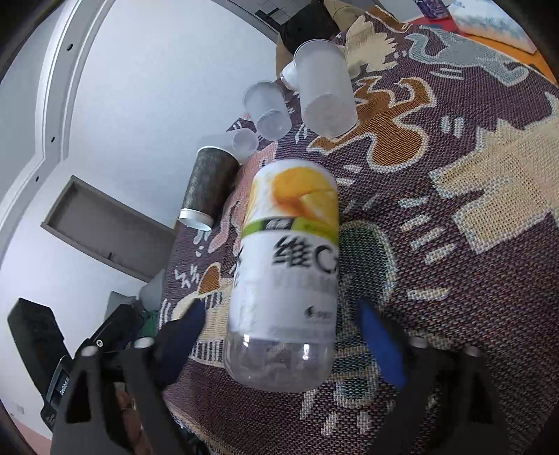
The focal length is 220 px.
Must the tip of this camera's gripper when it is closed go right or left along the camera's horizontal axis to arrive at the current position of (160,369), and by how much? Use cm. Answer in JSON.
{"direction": "left", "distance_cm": 5.1}

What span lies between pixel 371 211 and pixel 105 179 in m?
2.937

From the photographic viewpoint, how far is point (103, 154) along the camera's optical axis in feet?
5.478

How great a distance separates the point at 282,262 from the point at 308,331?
1.35 inches

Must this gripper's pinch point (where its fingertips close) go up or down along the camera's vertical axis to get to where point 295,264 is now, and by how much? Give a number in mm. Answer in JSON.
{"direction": "up", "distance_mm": 25}

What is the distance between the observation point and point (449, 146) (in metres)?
0.106

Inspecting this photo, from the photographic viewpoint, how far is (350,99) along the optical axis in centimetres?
17.8

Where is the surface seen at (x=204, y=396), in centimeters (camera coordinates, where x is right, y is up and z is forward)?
(-8.6, -18.0, 18.8)

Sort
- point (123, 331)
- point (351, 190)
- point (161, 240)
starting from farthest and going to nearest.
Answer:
point (161, 240) > point (351, 190) > point (123, 331)

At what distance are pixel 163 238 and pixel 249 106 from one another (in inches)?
107.85

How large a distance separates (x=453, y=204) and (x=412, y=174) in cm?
3.9

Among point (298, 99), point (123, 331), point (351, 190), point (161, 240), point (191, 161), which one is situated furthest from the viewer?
point (161, 240)

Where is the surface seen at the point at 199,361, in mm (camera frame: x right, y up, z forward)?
(-100, -152, 224)

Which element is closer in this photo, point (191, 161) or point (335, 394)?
point (335, 394)

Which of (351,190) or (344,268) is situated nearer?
(344,268)

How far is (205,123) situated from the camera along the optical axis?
1643 millimetres

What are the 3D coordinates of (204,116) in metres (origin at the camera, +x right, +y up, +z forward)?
(-0.663, 1.084, 1.588)

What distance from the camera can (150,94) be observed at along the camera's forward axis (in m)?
1.301

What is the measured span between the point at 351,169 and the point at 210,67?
176.9 cm

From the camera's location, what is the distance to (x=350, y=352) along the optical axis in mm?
112

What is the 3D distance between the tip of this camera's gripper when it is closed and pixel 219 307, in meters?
0.137

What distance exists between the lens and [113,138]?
5.085ft

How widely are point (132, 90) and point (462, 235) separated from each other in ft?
7.332

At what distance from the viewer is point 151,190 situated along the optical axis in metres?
2.206

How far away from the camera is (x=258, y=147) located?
37.9 cm

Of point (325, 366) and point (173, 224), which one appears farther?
point (173, 224)

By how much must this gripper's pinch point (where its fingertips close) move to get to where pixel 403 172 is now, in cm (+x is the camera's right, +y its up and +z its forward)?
(9.0, 8.6, 0.5)
